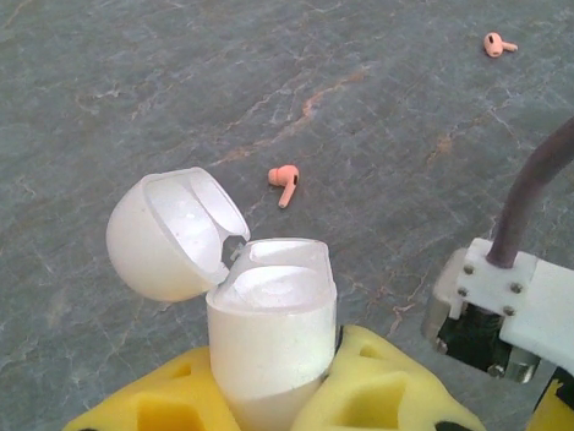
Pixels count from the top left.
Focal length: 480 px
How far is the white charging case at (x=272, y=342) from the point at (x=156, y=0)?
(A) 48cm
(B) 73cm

(A) 48cm

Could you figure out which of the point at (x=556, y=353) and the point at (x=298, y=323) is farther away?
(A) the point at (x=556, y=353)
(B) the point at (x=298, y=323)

(A) the point at (x=556, y=353)

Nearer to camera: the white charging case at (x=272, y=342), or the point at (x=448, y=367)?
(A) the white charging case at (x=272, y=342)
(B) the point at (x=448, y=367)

(A) the white charging case at (x=272, y=342)

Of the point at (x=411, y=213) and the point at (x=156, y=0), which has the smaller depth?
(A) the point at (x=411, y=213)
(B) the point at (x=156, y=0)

(A) the point at (x=411, y=213)

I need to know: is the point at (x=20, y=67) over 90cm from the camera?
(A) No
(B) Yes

(A) No

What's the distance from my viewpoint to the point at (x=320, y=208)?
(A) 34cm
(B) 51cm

(A) 34cm

